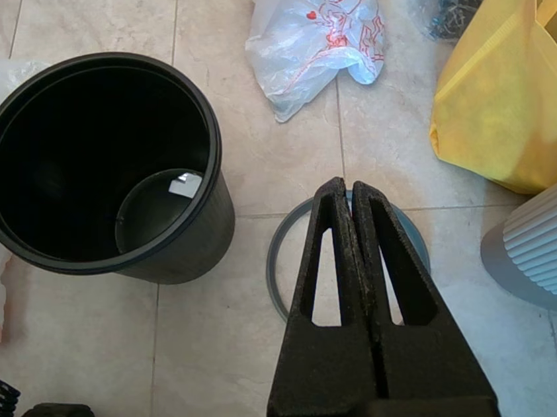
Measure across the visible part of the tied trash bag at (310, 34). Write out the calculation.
Actual span ≈ 23.8 cm
Edges: (245, 49), (381, 19)
Span in pixels = √((381 − 245)² + (49 − 19)²) = 139 px
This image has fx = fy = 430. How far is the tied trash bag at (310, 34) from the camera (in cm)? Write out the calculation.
Distance = focal length × actual span ÷ span in pixels = 430 × 23.8 ÷ 139 = 73.6 cm
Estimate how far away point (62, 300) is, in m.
0.645
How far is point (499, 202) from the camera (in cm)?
72.5
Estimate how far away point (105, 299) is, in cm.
64.9
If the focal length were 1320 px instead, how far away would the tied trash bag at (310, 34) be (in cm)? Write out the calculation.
Distance = focal length × actual span ÷ span in pixels = 1320 × 23.8 ÷ 139 = 226.0 cm
